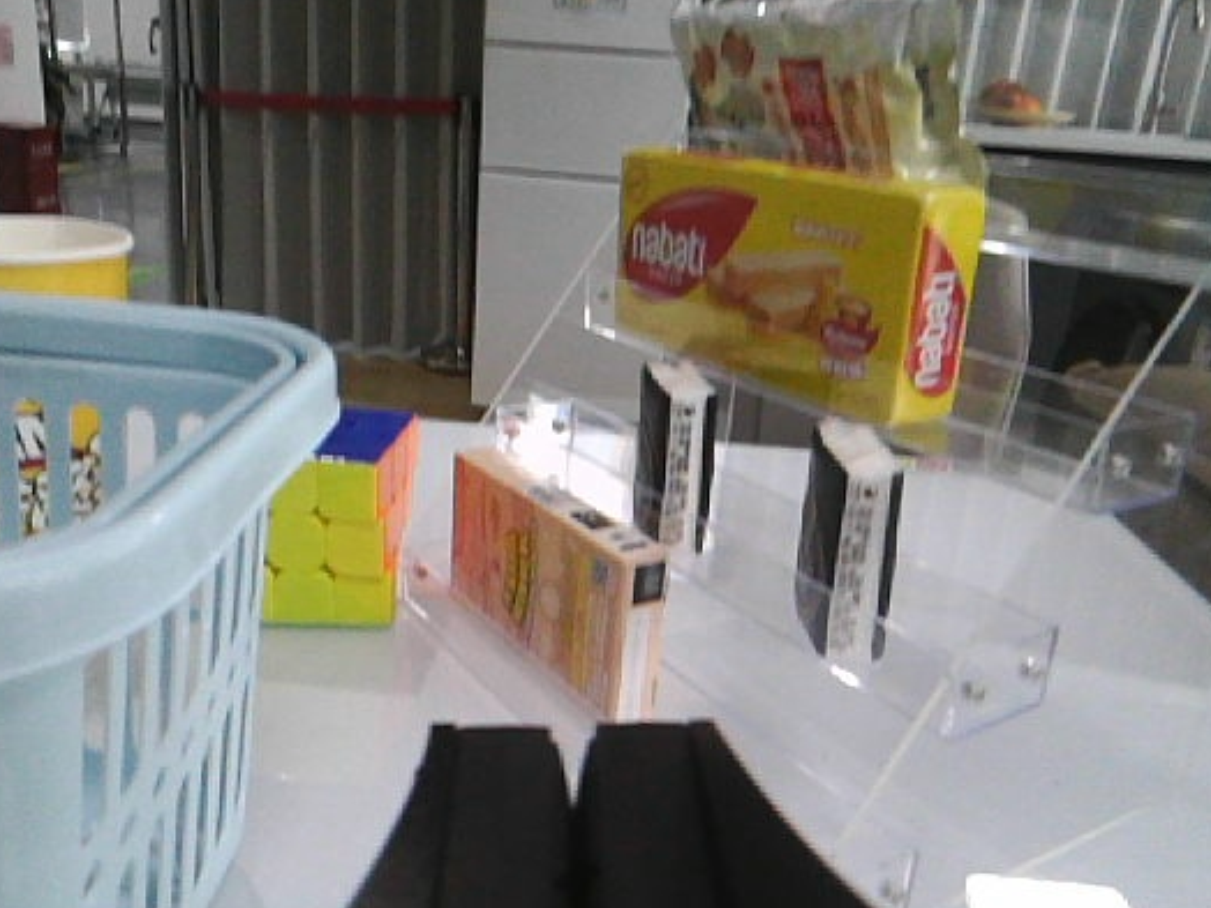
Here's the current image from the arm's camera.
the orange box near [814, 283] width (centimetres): 9
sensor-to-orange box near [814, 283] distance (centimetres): 48
